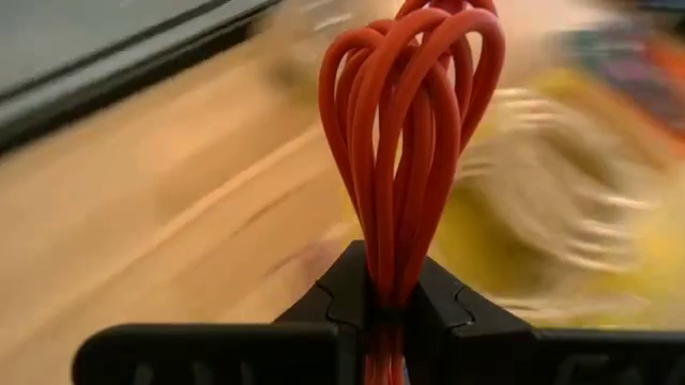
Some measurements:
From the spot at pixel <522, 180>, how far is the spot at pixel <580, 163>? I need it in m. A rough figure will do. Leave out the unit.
0.06
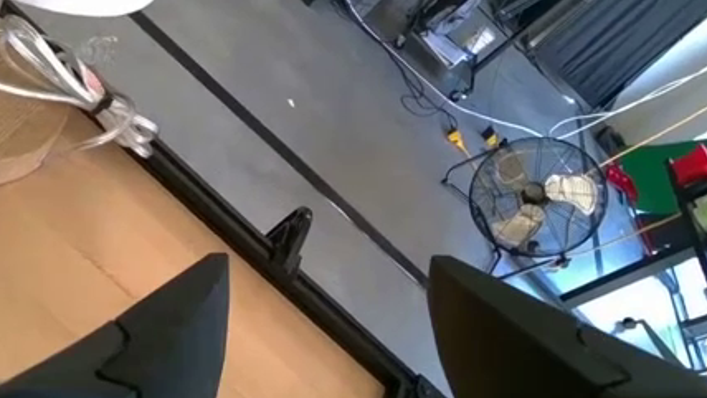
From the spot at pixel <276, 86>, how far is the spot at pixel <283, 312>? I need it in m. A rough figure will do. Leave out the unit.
1.82
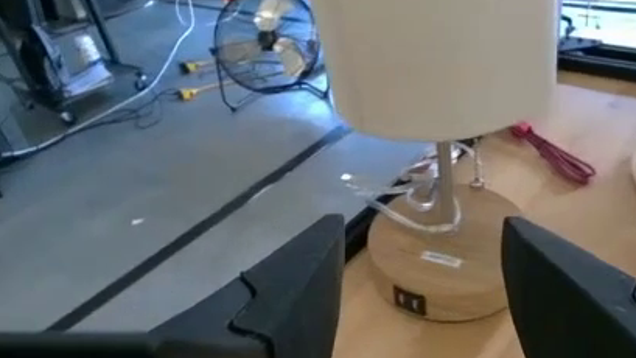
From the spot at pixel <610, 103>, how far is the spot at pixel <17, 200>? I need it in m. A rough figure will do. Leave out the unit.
2.51
